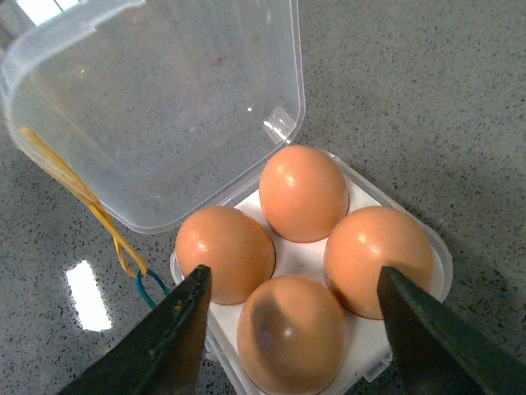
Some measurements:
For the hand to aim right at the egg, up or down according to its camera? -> Down
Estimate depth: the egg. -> Approx. 107 millimetres
